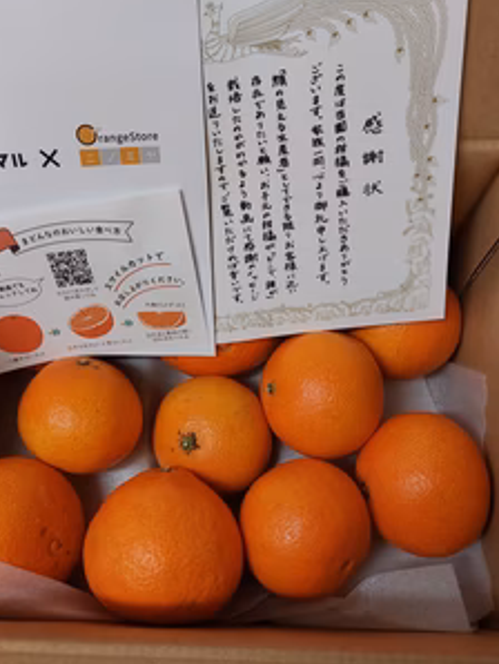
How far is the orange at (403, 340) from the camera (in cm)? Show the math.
Edges: (355, 338), (455, 293)
True span: about 7.5 cm
Apparent span = sqrt((455 - 355)^2 + (338 - 293)^2) = 110 px
Focal length: about 620 px
Depth = focal length * true span / apparent span = 620 * 7.5 / 110 = 42.3 cm
